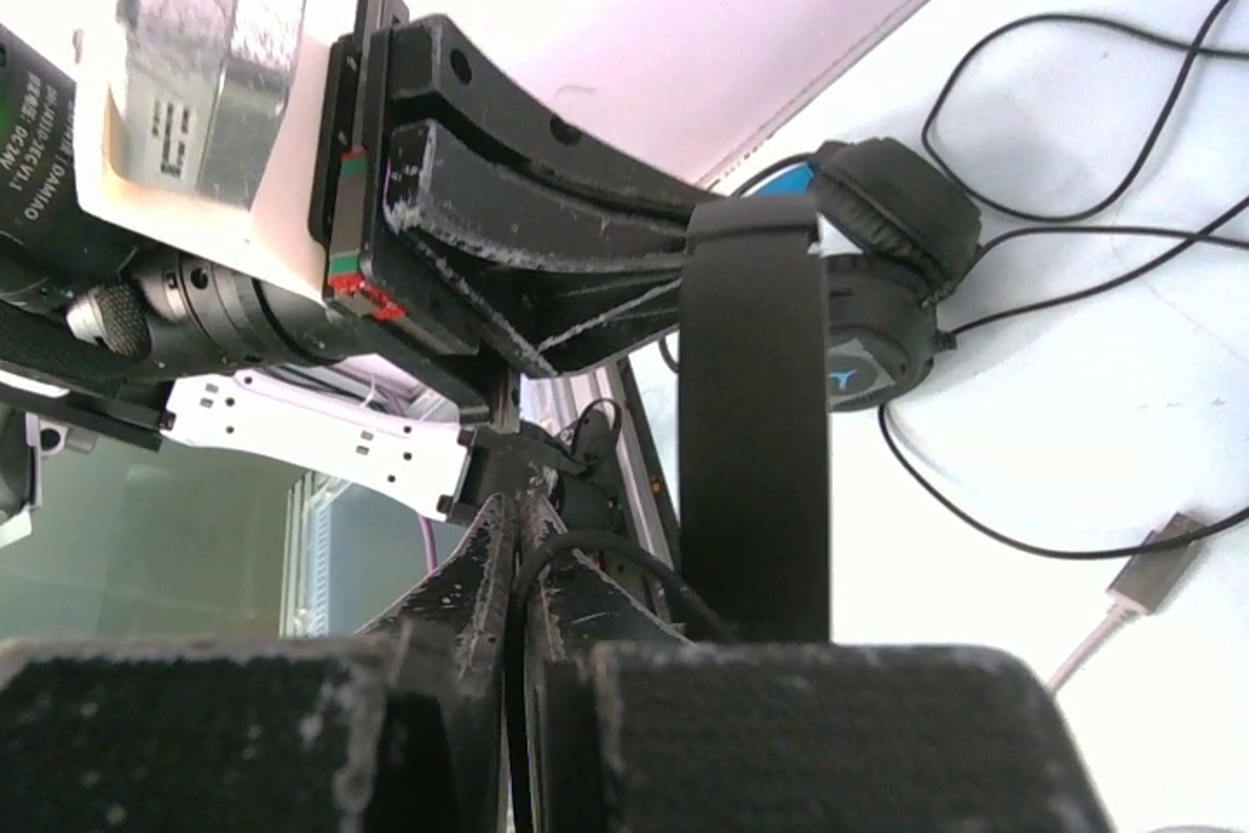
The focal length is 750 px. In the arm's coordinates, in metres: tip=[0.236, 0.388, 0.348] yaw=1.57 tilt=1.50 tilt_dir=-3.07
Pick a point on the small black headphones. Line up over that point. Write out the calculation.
Small black headphones: at (904, 216)
Where the gripper would land: (1058, 725)
Gap right in the image ≈ 0.038 m (measured parallel to the ground, though from here the point appears left of the landing spot)
Gap up in the image ≈ 0.240 m
Image right, in the arm's axes = (cos(yaw), sin(yaw)) = (cos(1.57), sin(1.57)) = (0.001, 1.000)
Image up, in the arm's axes = (-sin(yaw), cos(yaw)) = (-1.000, 0.001)
Move = gap right × image right + gap up × image up = 0.038 × (0.001, 1.000) + 0.240 × (-1.000, 0.001) = (-0.240, 0.038) m
New position = tip + move = (0.236, 0.388) + (-0.240, 0.038) = (-0.004, 0.426) m
Distance to move = √((-0.240)² + 0.038²) = 0.243 m
Lined up already (within 0.02 m)? 0.243 ≥ 0.02, so no
